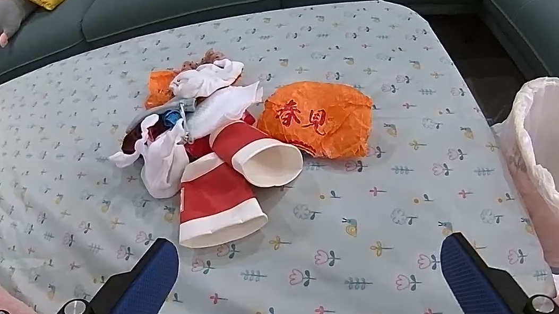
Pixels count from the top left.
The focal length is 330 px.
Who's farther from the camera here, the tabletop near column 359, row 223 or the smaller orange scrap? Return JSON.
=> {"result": "smaller orange scrap"}
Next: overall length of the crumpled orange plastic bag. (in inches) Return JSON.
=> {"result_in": 5.1}
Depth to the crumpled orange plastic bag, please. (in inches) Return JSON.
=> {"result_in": 14.8}
